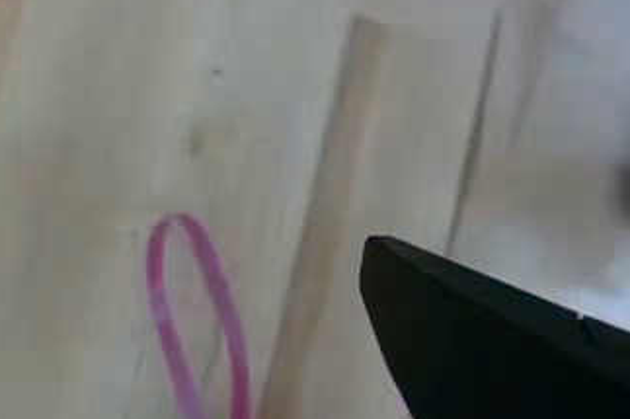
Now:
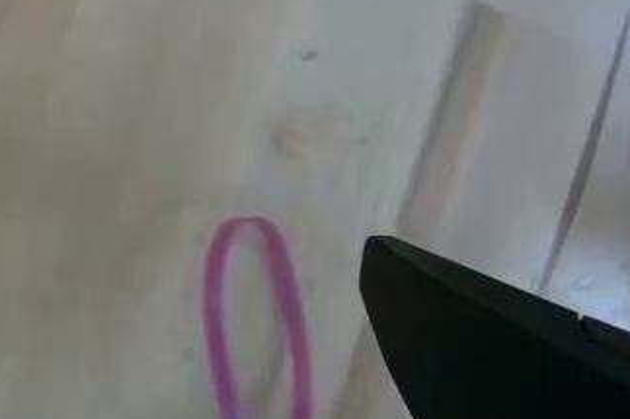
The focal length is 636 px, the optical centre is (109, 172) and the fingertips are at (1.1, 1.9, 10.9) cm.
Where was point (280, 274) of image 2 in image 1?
[208, 260]
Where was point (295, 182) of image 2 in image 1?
[211, 180]
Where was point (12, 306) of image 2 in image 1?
out of view
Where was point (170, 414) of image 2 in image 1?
[121, 385]
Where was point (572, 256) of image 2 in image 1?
[471, 226]
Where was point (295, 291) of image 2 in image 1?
[221, 274]
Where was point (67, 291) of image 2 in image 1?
[26, 287]
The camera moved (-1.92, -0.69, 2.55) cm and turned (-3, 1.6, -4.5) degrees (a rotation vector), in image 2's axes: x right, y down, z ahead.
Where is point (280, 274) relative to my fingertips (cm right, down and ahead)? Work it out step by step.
Same point in image 1: (208, 260)
Lens distortion: small
Corrected for the turn = (208, 260) rotated by (3, -1.6, 4.5) degrees = (184, 233)
Disparity in x = 184 − 280 = -96 px
Pixels from centre = 184 − 109 = 75 px
Depth = (focal length × move right − pixels from centre × move ahead) / disparity = (636 × (-1.92) − 75 × 2.55) / (-96) = (-1221.12 − 191.25) / (-96) = -1412.37 / (-96) = 14.7 cm
Right of the camera = (x − centre x) × depth / focal length = (280 − 109) × 14.7 / 636 = 4.0 cm
Down from the camera = (y − centre y) × depth / focal length = (274 − 172) × 14.7 / 636 = 2.4 cm
Offset = (right, down, depth) − fingertips = (4.0, 2.4, 14.7) − (1.1, 1.9, 10.9) = (2.9, 0.5, 3.8) cm
Between the fingers? no
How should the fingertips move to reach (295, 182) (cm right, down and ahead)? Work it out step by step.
Same point in image 1: (211, 180)
Lens distortion: small
Corrected for the turn = (211, 180) rotated by (3, -1.6, 4.5) degrees = (193, 154)
Disparity in x = 193 − 295 = -102 px
Pixels from centre = 193 − 109 = 84 px
Depth = (focal length × move right − pixels from centre × move ahead) / disparity = (636 × (-1.92) − 84 × 2.55) / (-102) = (-1221.12 − 214.2) / (-102) = -1435.32 / (-102) = 14.1 cm
Right of the camera = (x − centre x) × depth / focal length = (295 − 109) × 14.1 / 636 = 4.1 cm
Down from the camera = (y − centre y) × depth / focal length = (182 − 172) × 14.1 / 636 = 0.2 cm
Offset = (right, down, depth) − fingertips = (4.1, 0.2, 14.1) − (1.1, 1.9, 10.9) = (3.0, -1.7, 3.2) cm
Between the fingers? no
